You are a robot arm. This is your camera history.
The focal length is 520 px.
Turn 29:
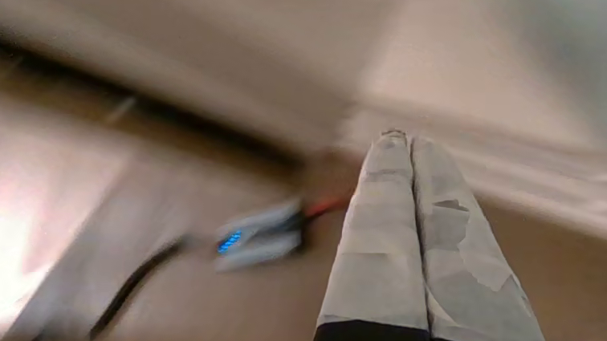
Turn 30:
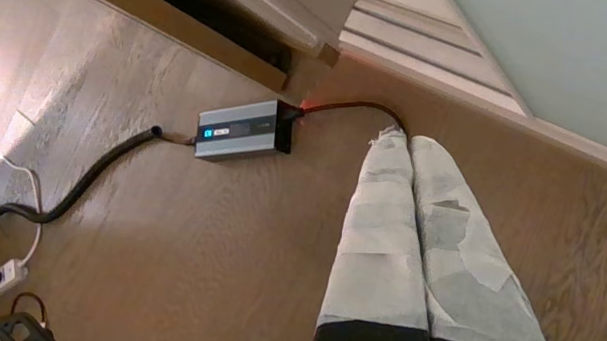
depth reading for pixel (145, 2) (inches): 33.2
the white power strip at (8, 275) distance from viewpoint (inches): 59.3
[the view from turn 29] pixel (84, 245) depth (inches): 64.7
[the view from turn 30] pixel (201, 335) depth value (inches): 43.9
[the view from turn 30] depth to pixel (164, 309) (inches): 47.0
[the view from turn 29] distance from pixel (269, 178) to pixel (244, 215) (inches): 4.5
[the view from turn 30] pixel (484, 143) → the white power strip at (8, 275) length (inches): 52.8
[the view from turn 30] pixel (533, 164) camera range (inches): 31.0
